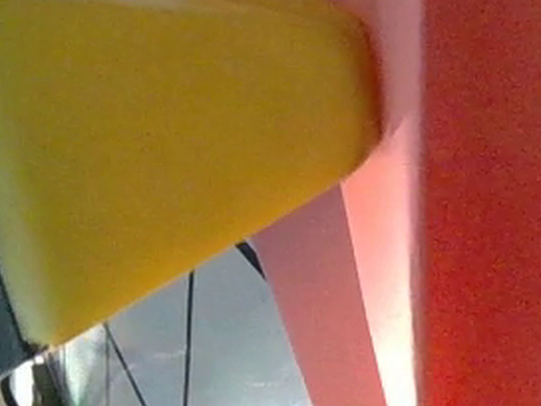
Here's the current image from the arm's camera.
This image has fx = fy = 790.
Question: Any idea how far the surface at (88, 311) is from the surface at (370, 12)?
1) 84 millimetres
2) 45 millimetres
Answer: 2)

Question: Find the distance between the surface at (68, 100) and the camera.
1) 38 millimetres
2) 72 millimetres
Answer: 2)

Question: camera to the surface at (76, 233) distance pls
1) 50 millimetres
2) 112 millimetres
3) 33 millimetres
4) 74 millimetres
Answer: 4)

Question: Checking: how far is the surface at (398, 62) from my camera right now?
1) 244 millimetres
2) 143 millimetres
3) 84 millimetres
4) 416 millimetres
Answer: 3)

